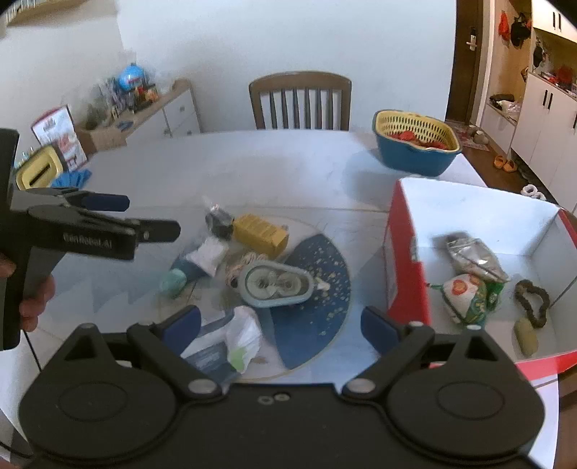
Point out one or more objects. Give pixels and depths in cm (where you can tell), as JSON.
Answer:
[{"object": "white bag", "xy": [246, 337], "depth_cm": 24.4}, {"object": "silver packet", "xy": [471, 255], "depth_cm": 25.3}, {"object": "cluttered sideboard", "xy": [143, 107], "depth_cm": 87.2}, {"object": "blue mat", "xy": [316, 289], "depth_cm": 28.2}, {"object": "yellow tissue box", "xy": [36, 172]}, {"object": "dark scrunchie", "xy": [533, 302]}]

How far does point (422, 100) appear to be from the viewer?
3.262 feet

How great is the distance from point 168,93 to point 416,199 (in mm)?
1165

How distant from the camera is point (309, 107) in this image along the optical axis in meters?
1.08

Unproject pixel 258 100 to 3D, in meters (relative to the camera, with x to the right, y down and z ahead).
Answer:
(-0.104, -0.618, 1.017)

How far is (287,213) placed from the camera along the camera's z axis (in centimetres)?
39.5

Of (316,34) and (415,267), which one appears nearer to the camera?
(415,267)

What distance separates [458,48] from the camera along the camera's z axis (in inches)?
63.00

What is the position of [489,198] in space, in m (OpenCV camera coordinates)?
(0.246, -0.058, 0.247)

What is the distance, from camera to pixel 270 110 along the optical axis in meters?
1.08

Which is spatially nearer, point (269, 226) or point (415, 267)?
point (415, 267)

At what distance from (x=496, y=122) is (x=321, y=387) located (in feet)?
9.44

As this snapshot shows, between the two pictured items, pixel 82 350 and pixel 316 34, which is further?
pixel 316 34

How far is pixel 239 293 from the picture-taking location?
0.27 metres

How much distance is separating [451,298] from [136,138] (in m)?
0.94

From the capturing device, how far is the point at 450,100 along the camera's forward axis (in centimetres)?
202.4

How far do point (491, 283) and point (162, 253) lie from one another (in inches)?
17.33

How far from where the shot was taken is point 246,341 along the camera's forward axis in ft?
0.80
